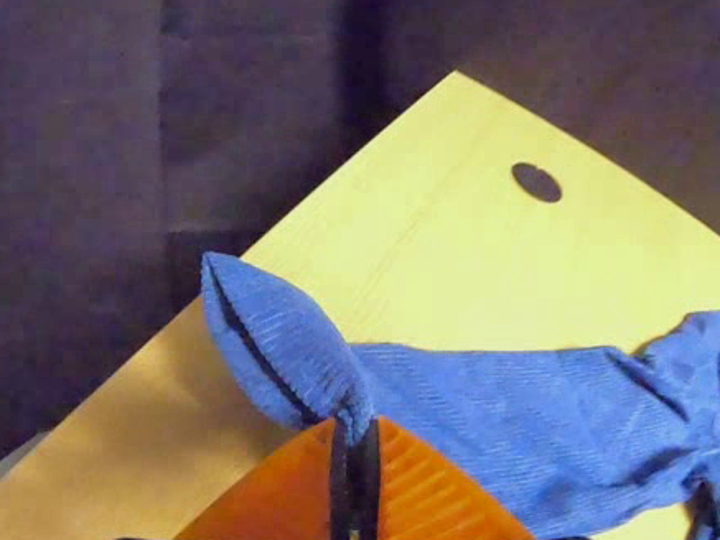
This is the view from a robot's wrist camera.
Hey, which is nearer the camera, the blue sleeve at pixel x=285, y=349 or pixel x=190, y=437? The blue sleeve at pixel x=285, y=349.
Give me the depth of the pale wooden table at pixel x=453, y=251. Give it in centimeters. 35.8 cm.
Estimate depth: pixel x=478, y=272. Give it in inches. 13.9 in.
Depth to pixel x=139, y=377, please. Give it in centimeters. 24.1 cm.
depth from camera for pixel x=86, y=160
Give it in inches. 22.4 in.
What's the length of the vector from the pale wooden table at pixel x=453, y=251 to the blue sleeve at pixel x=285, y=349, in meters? 0.207 m.
